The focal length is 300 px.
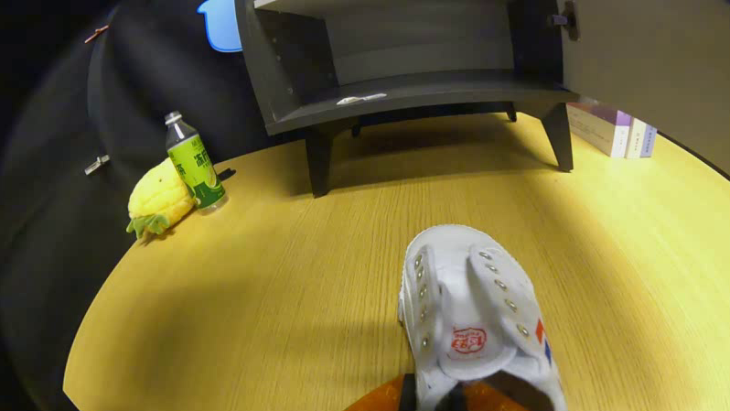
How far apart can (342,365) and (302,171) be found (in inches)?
14.51

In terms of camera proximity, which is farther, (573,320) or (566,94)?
(566,94)

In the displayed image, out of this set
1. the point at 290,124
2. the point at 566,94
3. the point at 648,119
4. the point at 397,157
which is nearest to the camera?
the point at 648,119

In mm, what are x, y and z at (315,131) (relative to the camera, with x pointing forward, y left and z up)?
(358, 64, 105)

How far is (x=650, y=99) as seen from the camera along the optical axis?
124 mm

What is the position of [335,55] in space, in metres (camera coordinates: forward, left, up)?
(0.521, 0.075, 0.339)

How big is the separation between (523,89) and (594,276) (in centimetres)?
22.0

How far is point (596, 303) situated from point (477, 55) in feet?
1.710

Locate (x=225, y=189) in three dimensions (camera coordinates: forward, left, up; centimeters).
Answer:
(53.0, 26.7, 4.3)

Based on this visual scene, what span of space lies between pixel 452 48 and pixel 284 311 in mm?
549

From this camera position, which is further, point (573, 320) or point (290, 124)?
point (290, 124)

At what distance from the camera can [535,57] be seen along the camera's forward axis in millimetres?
339

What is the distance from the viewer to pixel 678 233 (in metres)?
0.175

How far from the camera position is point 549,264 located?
200 millimetres

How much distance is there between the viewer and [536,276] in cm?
19.3

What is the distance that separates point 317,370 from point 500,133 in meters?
0.471

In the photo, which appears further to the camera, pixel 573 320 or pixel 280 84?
pixel 280 84

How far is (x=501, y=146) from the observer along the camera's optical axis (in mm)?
413

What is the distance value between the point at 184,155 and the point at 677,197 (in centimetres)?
68.5

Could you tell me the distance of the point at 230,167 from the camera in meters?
0.638

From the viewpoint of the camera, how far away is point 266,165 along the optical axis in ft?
1.878

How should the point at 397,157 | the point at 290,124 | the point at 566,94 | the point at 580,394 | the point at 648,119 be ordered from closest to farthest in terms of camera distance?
1. the point at 580,394
2. the point at 648,119
3. the point at 566,94
4. the point at 290,124
5. the point at 397,157

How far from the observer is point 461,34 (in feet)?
1.487
